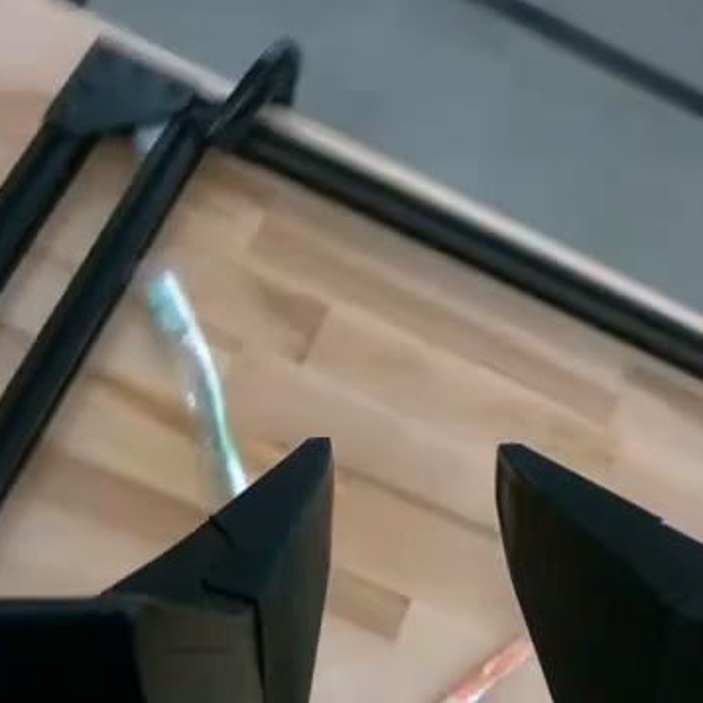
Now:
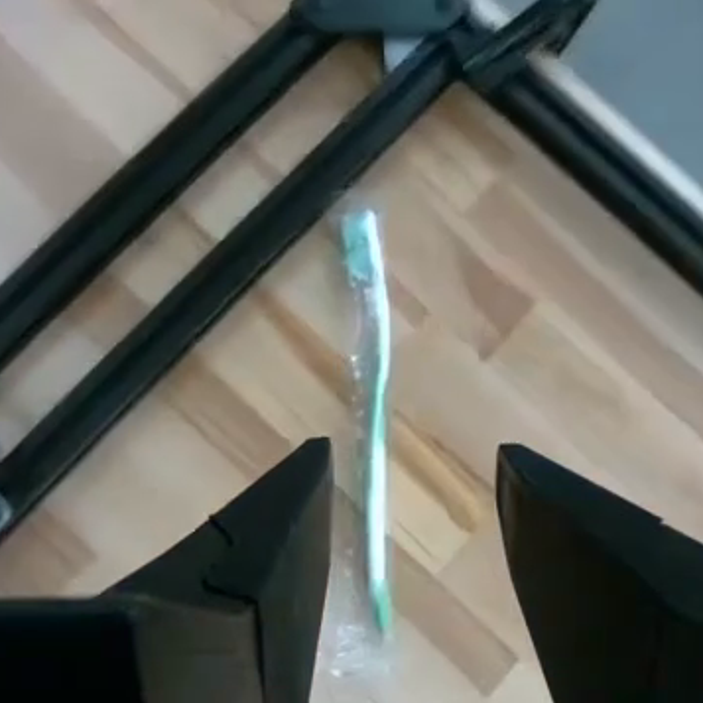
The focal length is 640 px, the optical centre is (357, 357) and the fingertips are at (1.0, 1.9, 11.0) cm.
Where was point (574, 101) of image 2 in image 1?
[307, 142]
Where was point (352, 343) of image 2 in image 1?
[185, 386]
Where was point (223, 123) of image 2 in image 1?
[12, 233]
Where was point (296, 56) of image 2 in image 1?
[62, 160]
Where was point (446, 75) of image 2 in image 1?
[196, 145]
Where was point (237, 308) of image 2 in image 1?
[73, 387]
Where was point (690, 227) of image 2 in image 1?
[431, 214]
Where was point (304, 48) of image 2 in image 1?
[67, 152]
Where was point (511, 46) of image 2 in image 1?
[239, 110]
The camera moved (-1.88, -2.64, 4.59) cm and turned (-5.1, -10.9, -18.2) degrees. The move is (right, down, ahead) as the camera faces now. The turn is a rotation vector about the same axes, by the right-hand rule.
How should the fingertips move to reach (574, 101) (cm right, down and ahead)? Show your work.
Same point in image 1: (307, 142)
Lens distortion: small
With the camera's turn undone = (307, 142) rotated by (5.1, 10.9, 18.2) degrees = (510, 88)
Shift in x = 510 − 574 = -64 px
Pixels from centre = 510 − 357 = 153 px
Depth = (focal length × move right − pixels from centre × move ahead) ÷ shift = (640 × (-1.88) − 153 × 4.59) ÷ (-64) = (-1203.2 − 702.27) ÷ (-64) = -1905.47 ÷ (-64) = 29.8 cm
Right of the camera = (x − centre x) × depth ÷ focal length = (574 − 357) × 29.8 ÷ 640 = 10.1 cm
Down from the camera = (y − centre y) × depth ÷ focal length = (101 − 357) × 29.8 ÷ 640 = -11.9 cm
From the fingertips = (right, down, depth) − fingertips = (10.1, -11.9, 29.8) − (1.0, 1.9, 11.0) = (9.1, -13.8, 18.8) cm
Would the fingertips close on that exact spot? no
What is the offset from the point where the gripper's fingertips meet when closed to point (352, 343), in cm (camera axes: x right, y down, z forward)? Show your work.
Same point in image 1: (185, 386)
Lens distortion: small
With the camera's turn undone = (185, 386) rotated by (5.1, 10.9, 18.2) degrees = (317, 295)
Shift in y = 295 − 343 = -48 px
Pixels from centre = 295 − 357 = -62 px
Depth = (focal length × move down − pixels from centre × move ahead) ÷ shift = (640 × (-2.64) − (-62) × 4.59) ÷ (-48) = (-1689.6 − (-284.58)) ÷ (-48) = -1405.02 ÷ (-48) = 29.3 cm
Right of the camera = (x − centre x) × depth ÷ focal length = (352 − 357) × 29.3 ÷ 640 = -0.2 cm
Down from the camera = (y − centre y) × depth ÷ focal length = (343 − 357) × 29.3 ÷ 640 = -0.6 cm
From the fingertips = (right, down, depth) − fingertips = (-0.2, -0.6, 29.3) − (1.0, 1.9, 11.0) = (-1.2, -2.5, 18.3) cm
Would the fingertips close on that exact spot? no
